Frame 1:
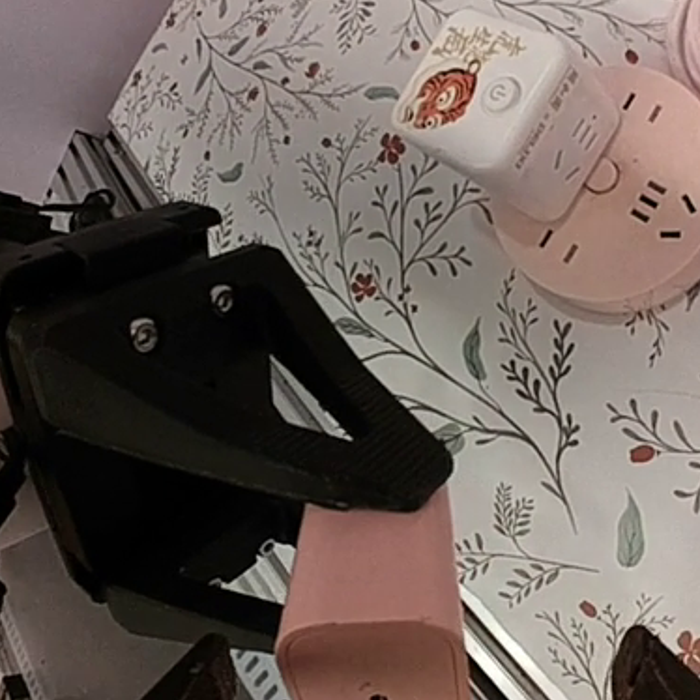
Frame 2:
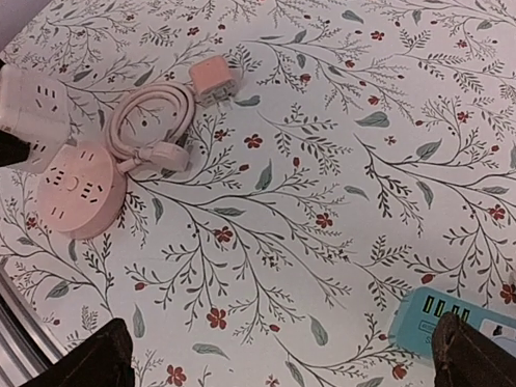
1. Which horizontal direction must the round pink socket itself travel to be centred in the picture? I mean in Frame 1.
left
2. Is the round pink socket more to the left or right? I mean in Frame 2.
left
